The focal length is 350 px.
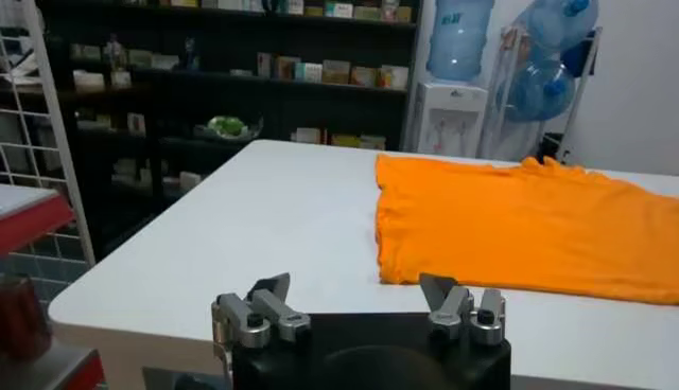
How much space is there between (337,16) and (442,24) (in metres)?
0.532

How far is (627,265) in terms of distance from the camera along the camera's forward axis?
1.315 ft

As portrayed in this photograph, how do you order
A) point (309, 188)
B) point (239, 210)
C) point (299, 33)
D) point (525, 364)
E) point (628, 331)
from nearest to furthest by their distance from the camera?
point (525, 364) < point (628, 331) < point (239, 210) < point (309, 188) < point (299, 33)

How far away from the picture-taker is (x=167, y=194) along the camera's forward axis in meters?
2.092

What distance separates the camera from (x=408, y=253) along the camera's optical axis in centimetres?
39.0

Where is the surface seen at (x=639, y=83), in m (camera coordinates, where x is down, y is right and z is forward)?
(-0.637, 1.641, 1.910)

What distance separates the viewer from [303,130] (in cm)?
202.3

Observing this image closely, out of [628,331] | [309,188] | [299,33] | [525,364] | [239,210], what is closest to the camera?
[525,364]

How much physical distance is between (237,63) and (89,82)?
30.05 inches

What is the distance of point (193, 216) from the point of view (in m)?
0.444

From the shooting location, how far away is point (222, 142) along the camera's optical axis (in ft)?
6.389

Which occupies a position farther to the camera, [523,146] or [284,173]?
[523,146]

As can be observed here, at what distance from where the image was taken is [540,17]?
151.2 centimetres

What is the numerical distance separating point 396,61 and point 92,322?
78.45 inches

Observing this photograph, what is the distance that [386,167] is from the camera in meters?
0.670

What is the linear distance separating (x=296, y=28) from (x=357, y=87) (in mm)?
552

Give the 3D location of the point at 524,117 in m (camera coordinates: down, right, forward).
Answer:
(-0.400, 0.896, 1.706)

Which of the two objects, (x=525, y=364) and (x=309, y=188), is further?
(x=309, y=188)

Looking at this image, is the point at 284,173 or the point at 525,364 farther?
the point at 284,173

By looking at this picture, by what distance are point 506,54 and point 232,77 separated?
142.3 centimetres

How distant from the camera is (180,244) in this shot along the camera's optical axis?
0.382 meters

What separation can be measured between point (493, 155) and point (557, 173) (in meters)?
1.497

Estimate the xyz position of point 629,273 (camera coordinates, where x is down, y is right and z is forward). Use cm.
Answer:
(8.4, 31.9, 38.3)
